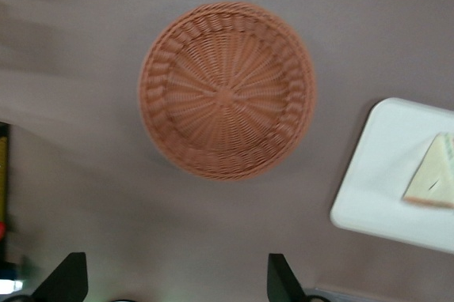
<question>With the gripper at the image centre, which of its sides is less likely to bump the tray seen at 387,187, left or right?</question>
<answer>left</answer>
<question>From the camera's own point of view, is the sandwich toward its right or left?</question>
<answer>right</answer>
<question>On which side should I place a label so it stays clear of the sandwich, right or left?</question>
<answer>left</answer>
